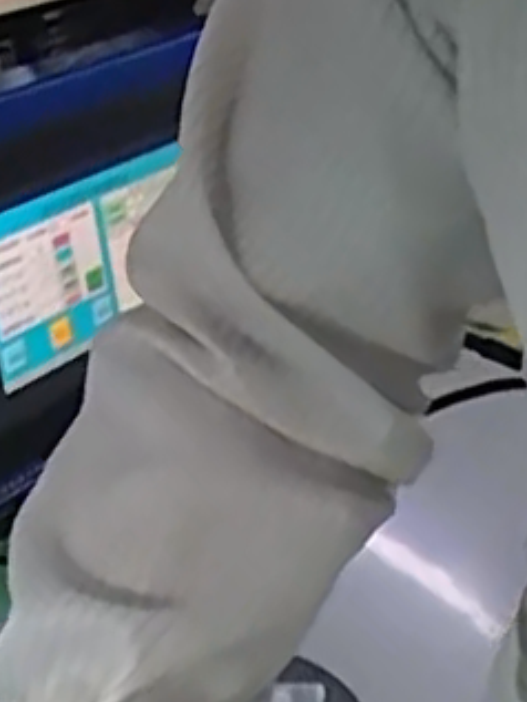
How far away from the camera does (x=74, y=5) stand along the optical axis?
790mm

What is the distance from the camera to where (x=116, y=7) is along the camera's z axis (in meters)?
0.816

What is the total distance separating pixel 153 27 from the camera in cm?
84.2

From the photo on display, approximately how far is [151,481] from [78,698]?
2.65 inches

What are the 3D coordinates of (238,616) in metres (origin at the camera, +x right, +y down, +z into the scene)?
(-0.008, 0.079, 0.386)

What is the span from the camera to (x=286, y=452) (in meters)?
0.408

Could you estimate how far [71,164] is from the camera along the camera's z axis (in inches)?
31.78

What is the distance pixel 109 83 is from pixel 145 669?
532 mm

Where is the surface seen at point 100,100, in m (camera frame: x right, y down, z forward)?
(-0.107, -0.165, 0.812)

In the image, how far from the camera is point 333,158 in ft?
1.152

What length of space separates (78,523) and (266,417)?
0.069m

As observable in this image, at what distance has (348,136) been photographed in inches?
13.53

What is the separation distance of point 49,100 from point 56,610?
18.79 inches

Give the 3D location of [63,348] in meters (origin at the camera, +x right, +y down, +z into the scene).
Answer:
(-0.134, -0.001, 0.835)

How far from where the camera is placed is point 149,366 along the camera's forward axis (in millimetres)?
406

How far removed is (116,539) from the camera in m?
0.392
